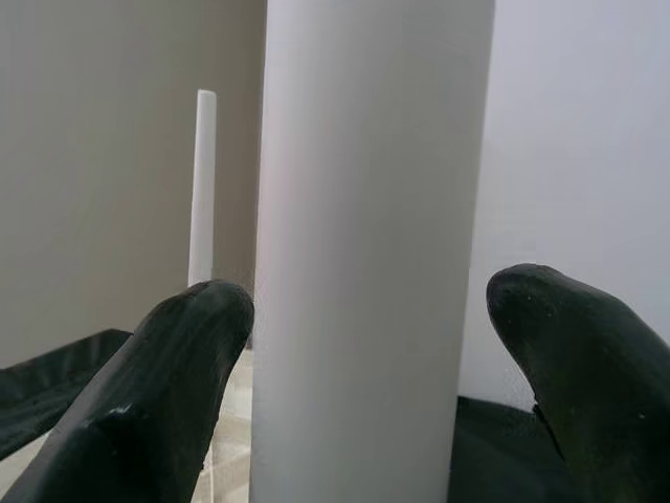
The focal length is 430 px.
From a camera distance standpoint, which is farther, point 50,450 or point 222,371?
point 222,371

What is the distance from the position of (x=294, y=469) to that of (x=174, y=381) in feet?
0.135

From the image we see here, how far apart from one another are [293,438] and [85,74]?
2.960 feet

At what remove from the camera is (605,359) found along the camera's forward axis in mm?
64

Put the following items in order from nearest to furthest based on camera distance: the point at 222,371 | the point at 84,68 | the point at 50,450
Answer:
the point at 50,450
the point at 222,371
the point at 84,68

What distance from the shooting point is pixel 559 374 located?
0.241ft

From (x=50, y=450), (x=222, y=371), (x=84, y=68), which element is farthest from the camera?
(x=84, y=68)

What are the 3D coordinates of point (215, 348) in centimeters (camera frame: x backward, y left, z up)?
(-7.7, 2.2, -1.9)

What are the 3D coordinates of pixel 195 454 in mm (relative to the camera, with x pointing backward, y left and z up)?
(-69, 23, -34)

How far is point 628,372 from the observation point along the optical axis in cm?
6.0

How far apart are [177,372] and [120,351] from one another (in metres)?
0.010

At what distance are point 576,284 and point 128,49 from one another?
36.65 inches

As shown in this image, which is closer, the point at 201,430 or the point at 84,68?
the point at 201,430

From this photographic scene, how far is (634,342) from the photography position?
63mm

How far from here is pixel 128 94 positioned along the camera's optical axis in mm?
817

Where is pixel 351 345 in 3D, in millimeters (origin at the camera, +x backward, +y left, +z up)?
(-87, -3, -20)

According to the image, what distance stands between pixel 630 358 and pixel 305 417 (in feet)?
0.194

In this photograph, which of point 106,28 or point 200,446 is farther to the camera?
point 106,28

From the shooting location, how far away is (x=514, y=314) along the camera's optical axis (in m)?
0.089

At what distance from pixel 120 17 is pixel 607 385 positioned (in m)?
0.966

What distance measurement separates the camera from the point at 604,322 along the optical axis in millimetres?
68

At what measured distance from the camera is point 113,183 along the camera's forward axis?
0.829 metres

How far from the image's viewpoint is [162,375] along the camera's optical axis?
6.2 centimetres
